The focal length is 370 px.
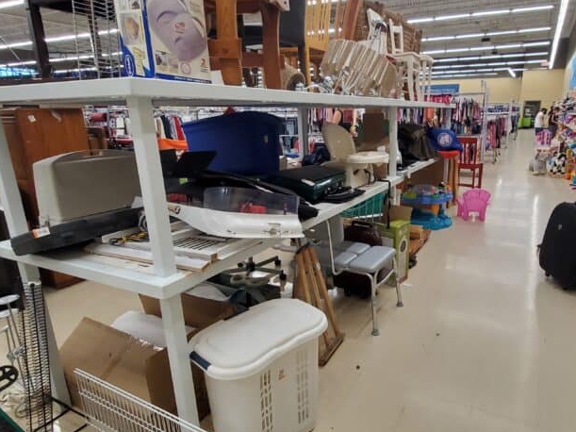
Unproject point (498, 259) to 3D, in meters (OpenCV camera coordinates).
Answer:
(1.98, 0.41, 3.14)

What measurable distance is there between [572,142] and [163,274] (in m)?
8.69

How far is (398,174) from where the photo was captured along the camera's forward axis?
2.59m

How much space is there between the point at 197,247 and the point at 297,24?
1.54 m

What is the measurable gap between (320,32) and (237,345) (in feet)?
7.38

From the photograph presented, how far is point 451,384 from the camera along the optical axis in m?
1.75

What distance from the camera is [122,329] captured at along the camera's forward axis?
6.29ft

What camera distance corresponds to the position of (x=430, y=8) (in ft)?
37.0

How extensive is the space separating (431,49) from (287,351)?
64.3 ft

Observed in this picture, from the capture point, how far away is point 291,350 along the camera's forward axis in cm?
137

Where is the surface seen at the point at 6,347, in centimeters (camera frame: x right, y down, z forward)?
(-162, 78, 259)

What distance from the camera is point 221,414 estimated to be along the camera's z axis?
1.37 metres

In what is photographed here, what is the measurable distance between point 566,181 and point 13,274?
27.2ft

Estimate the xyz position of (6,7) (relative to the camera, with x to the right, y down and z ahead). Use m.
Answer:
(-6.45, -4.98, 10.12)

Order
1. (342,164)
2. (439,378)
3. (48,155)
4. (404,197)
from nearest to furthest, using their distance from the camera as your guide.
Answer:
(439,378)
(342,164)
(48,155)
(404,197)

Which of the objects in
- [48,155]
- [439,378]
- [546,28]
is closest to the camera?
[439,378]

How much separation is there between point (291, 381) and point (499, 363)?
1.21 metres

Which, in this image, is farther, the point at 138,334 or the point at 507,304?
the point at 507,304

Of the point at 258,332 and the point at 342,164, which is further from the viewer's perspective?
the point at 342,164

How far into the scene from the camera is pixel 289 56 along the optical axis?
279cm

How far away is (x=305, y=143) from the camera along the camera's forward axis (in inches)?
138

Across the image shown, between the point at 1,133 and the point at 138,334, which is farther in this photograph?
the point at 138,334

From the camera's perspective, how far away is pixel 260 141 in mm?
2061
